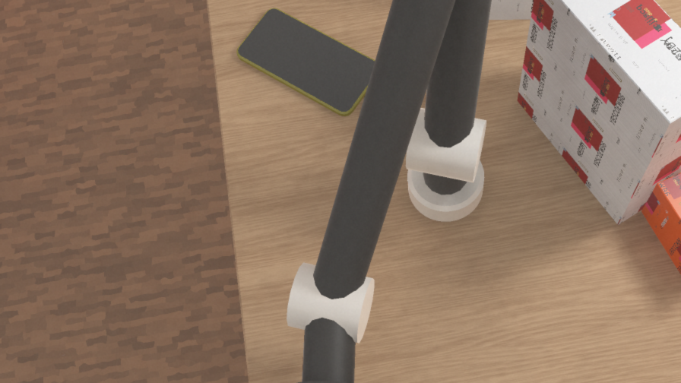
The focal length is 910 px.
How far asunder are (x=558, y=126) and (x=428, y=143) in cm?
15.8

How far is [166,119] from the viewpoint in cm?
167.8

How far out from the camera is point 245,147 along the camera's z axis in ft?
3.117

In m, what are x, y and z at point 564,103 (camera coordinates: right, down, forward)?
(0.204, -0.080, 0.835)

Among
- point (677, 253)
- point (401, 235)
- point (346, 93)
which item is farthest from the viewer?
point (346, 93)

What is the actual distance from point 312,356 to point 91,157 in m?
1.034

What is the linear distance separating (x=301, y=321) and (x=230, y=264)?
32.03 inches

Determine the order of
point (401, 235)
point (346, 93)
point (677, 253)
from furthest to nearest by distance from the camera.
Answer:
point (346, 93)
point (401, 235)
point (677, 253)

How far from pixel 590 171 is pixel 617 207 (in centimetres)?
4.2

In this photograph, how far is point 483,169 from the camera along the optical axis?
0.914 meters

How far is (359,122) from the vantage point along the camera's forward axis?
2.262 ft

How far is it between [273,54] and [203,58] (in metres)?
0.771

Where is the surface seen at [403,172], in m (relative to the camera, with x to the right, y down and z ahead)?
(0.063, -0.020, 0.921)

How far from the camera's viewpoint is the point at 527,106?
3.026ft

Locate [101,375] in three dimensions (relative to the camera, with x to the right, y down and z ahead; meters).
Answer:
(-0.393, 0.303, 1.504)

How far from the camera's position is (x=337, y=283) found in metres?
0.740

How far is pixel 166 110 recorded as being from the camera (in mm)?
1685

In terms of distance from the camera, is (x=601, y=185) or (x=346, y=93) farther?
(x=346, y=93)

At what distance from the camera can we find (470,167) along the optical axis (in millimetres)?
791

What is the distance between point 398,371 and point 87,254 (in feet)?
2.940

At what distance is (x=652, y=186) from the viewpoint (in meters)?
0.822
